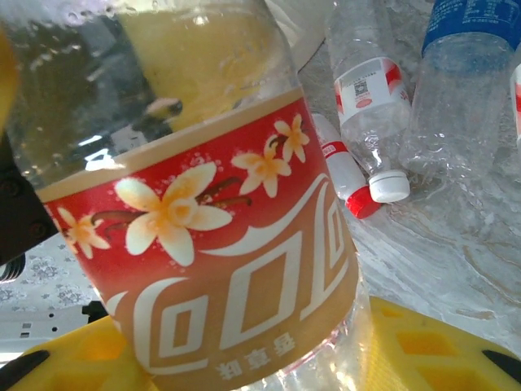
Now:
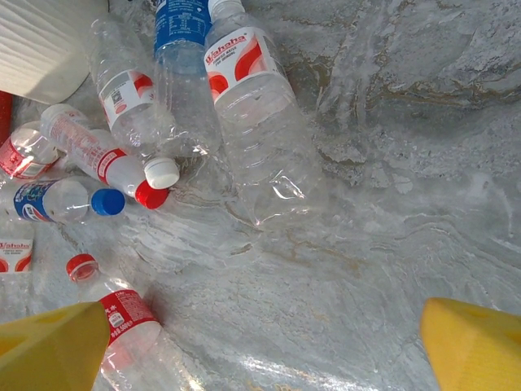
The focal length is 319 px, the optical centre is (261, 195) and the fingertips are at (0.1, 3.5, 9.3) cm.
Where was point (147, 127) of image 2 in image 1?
[392, 131]
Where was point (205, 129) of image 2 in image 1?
[471, 152]
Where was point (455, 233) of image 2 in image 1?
out of view
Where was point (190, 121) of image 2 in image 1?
[454, 137]
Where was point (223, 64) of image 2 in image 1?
out of view
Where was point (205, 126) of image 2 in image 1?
[473, 148]
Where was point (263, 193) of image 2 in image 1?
out of view
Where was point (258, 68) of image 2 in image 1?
out of view
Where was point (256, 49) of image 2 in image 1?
out of view
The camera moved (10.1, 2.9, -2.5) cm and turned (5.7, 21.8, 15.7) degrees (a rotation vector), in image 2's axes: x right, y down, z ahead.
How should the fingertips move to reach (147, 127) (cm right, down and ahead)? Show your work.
Same point in image 1: (392, 131)
Lens distortion: small
With the camera's turn undone = (392, 131) rotated by (-5.7, -21.8, -15.7) degrees = (248, 152)
Shift in x = 248 − 147 = 101 px
Pixels from centre = 248 − 261 = -13 px
Depth = (focal length × move right − pixels from centre × move ahead) ÷ shift = (319 × 10.1 − (-13) × (-2.5)) ÷ 101 = (3221.9 − 32.5) ÷ 101 = 3189.4 ÷ 101 = 31.6 cm
Right of the camera = (x − centre x) × depth ÷ focal length = (147 − 261) × 31.6 ÷ 319 = -11.3 cm
Down from the camera = (y − centre y) × depth ÷ focal length = (127 − 195) × 31.6 ÷ 319 = -6.7 cm
From the fingertips = (right, down, depth) − fingertips = (-11.3, -6.7, 31.6) − (0.1, 3.5, 9.3) = (-11.4, -10.2, 22.3) cm
Would the fingertips close on that exact spot? no
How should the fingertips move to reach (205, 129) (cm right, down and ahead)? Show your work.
Same point in image 1: (471, 152)
Lens distortion: small
With the camera's turn undone = (471, 152) rotated by (-5.7, -21.8, -15.7) degrees = (314, 156)
Shift in x = 314 − 205 = 109 px
Pixels from centre = 314 − 261 = 53 px
Depth = (focal length × move right − pixels from centre × move ahead) ÷ shift = (319 × 10.1 − 53 × (-2.5)) ÷ 109 = (3221.9 − (-132.5)) ÷ 109 = 3354.4 ÷ 109 = 30.8 cm
Right of the camera = (x − centre x) × depth ÷ focal length = (205 − 261) × 30.8 ÷ 319 = -5.4 cm
Down from the camera = (y − centre y) × depth ÷ focal length = (129 − 195) × 30.8 ÷ 319 = -6.4 cm
From the fingertips = (right, down, depth) − fingertips = (-5.4, -6.4, 30.8) − (0.1, 3.5, 9.3) = (-5.5, -9.9, 21.5) cm
Would the fingertips close on that exact spot? no
